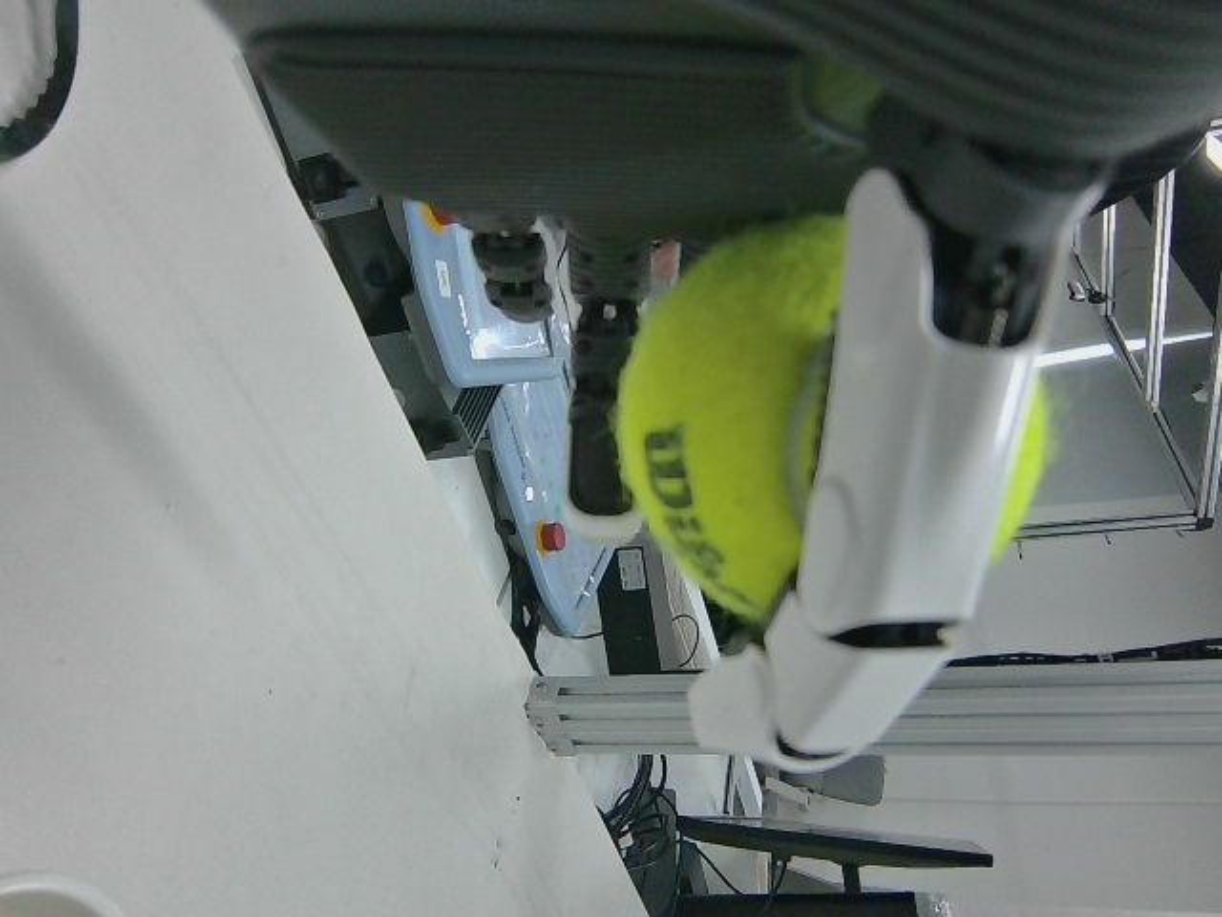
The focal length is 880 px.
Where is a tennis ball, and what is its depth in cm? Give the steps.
Pixel: (728, 344)
Endpoints: (694, 577), (746, 233)
Size in the image = √((746 - 694)² + (577 - 233)²) = 348 px
True size ≈ 4.2 cm
Depth = focal length × true size / size in the image = 880 × 4.2 / 348 = 10.6 cm
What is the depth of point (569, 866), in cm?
71.7
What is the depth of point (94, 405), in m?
0.325
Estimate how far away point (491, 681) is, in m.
0.631
